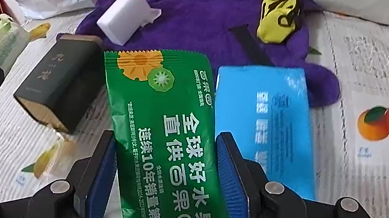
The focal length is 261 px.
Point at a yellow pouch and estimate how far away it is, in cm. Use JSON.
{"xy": [278, 14], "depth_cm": 30.5}
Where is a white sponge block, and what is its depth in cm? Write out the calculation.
Location: (126, 19)
Edge pixels: (113, 3), (138, 28)
Size in the image = √((138 − 113)² + (28 − 3)²) = 35 px
True size ≈ 5.7 cm
Depth = focal length × true size ÷ size in the image = 261 × 5.7 ÷ 35 = 42.5 cm
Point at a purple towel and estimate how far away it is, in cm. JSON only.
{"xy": [205, 21], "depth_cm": 40.8}
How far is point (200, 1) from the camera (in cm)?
45.4
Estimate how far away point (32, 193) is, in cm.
25.0
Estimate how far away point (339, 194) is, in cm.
18.3
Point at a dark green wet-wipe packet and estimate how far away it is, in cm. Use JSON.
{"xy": [175, 164], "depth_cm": 11.1}
